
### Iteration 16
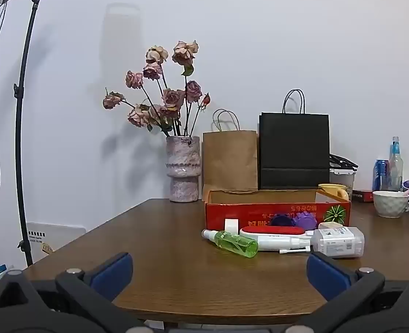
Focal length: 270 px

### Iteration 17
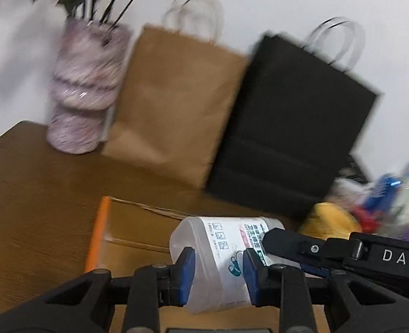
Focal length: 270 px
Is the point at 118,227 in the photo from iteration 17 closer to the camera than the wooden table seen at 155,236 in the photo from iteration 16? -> yes
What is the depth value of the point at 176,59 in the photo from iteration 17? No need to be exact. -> 19 inches
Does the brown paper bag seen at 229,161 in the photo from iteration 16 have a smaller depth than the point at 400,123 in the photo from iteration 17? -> no
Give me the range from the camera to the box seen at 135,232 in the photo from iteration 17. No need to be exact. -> 12 inches
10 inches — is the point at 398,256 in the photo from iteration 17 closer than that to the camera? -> yes
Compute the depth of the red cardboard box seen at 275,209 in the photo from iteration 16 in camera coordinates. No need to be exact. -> 22 inches
